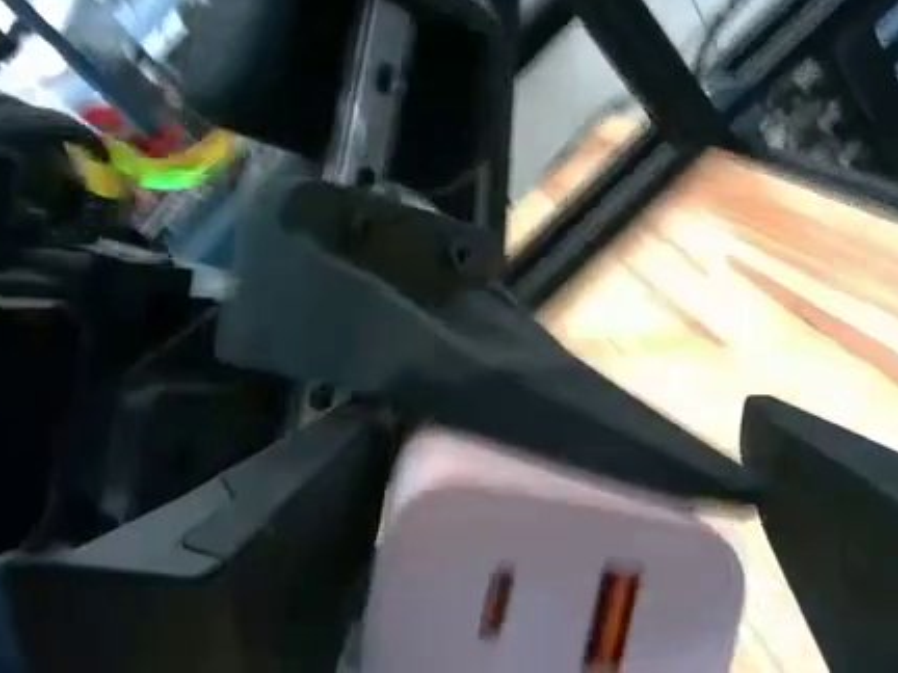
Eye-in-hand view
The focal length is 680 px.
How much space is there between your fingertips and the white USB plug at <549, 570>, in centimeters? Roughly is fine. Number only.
4
